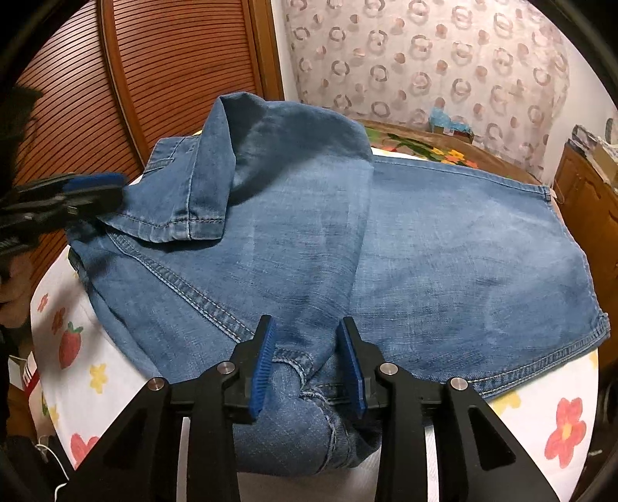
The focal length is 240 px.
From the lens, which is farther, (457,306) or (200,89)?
(200,89)

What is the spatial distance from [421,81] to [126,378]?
6.373ft

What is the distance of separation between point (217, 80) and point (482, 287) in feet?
3.52

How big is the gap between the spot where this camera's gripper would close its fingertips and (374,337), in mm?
39

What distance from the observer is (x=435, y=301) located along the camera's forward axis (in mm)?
145

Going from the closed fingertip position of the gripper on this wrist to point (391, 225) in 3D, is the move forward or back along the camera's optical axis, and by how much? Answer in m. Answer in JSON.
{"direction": "forward", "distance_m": 0.058}

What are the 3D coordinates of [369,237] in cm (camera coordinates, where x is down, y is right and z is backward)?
(-2.2, 4.8, -18.0)

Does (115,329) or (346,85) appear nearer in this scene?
(115,329)

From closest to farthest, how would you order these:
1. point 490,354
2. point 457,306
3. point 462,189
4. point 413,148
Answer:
point 490,354 → point 457,306 → point 462,189 → point 413,148

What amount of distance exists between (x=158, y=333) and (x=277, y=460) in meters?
0.11

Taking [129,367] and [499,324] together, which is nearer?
[499,324]

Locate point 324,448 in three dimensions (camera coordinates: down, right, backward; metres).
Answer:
(0.084, 0.009, -0.090)

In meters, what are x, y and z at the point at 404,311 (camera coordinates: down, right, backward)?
(0.028, 0.062, -0.144)

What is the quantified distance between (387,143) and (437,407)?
3.541ft

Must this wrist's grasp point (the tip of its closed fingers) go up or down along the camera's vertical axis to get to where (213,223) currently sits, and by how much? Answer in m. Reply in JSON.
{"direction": "up", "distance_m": 0.071}

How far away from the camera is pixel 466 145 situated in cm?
91.7

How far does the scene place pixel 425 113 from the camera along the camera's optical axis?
1.32 meters

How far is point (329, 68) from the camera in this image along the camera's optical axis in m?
1.41

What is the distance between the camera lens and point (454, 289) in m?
0.15

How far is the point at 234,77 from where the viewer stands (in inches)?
30.65

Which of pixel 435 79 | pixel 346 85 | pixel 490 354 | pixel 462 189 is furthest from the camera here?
pixel 346 85

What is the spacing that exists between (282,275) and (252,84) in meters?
1.13

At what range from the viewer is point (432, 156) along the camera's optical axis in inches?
32.75

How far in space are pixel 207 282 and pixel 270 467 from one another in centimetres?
12.6

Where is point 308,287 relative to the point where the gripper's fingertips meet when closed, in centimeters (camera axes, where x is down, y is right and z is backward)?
(-2.3, 0.1, -2.5)

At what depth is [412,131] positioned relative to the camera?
1.02 m

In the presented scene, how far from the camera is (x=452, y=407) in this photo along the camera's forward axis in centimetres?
5.6
